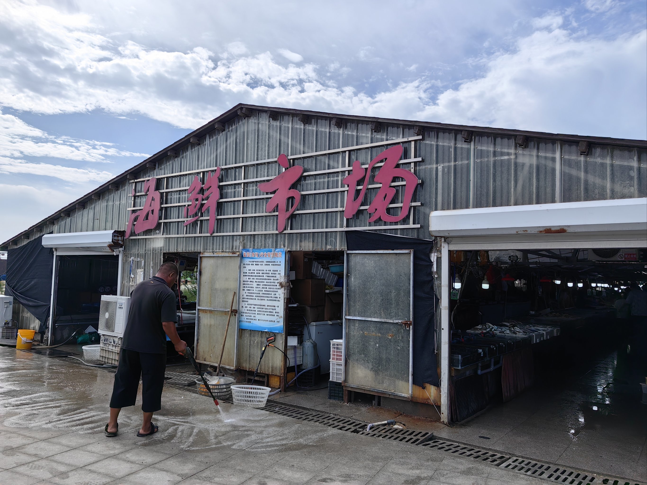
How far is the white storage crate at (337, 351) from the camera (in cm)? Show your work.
Opposite edges: (336, 339), (336, 361)
Actual size ≈ 37.7 cm
Apparent size = 361 − 339 = 22 px
Focal length ≈ 470 px
Depth = focal length × actual size / apparent size = 470 × 37.7 / 22 = 805.4 cm
